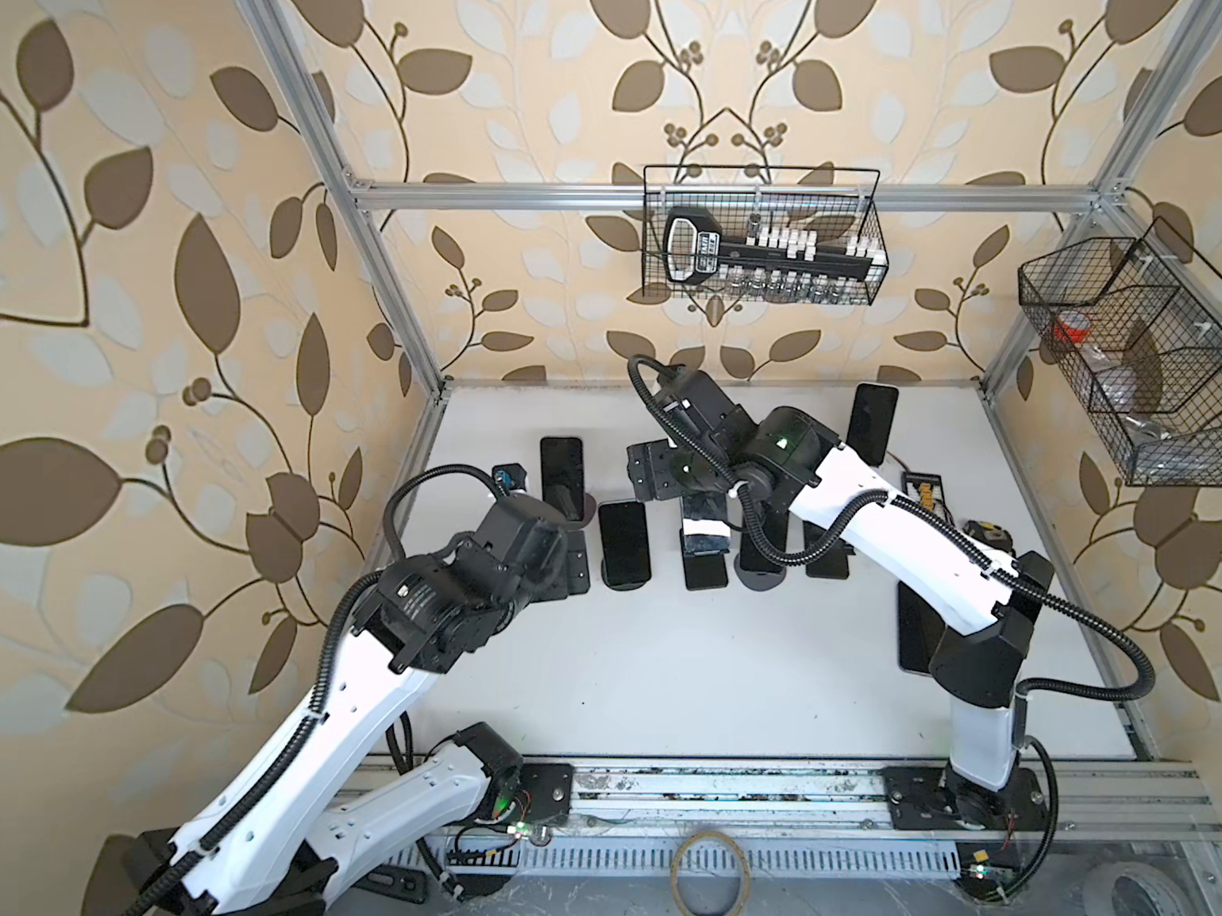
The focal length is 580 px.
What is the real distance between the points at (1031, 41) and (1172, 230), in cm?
31.5
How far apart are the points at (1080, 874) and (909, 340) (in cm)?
86.7
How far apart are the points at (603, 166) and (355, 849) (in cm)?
90.1
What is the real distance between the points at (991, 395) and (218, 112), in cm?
137.8
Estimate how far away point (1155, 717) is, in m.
0.844
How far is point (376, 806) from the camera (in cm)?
53.5
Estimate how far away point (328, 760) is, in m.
0.398
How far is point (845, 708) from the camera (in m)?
0.844
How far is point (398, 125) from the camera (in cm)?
87.7
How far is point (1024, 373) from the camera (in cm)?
116.4
